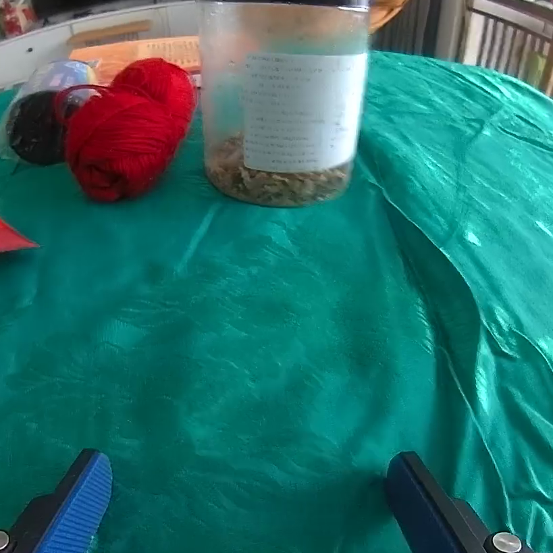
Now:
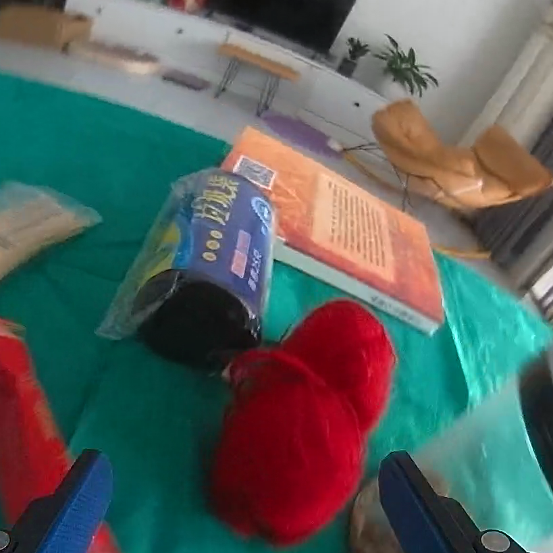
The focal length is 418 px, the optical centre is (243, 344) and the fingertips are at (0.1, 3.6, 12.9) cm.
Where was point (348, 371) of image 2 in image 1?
[156, 88]
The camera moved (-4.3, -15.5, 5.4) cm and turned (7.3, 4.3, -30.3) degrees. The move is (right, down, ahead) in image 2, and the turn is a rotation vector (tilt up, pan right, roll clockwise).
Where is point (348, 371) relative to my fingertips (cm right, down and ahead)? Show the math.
In image 1: (156, 88)
Lens distortion: too large to triangulate
Depth ≈ 16.2 cm
Right of the camera = (x - centre x) * depth / focal length = (348 - 243) * 16.2 / 418 = 4.1 cm
Down from the camera = (y - centre y) * depth / focal length = (371 - 344) * 16.2 / 418 = 1.0 cm
From the fingertips = (right, down, depth) - fingertips = (4.1, 1.0, 16.2) - (0.1, 3.6, 12.9) = (4.0, -2.6, 3.3) cm
Between the fingers? no
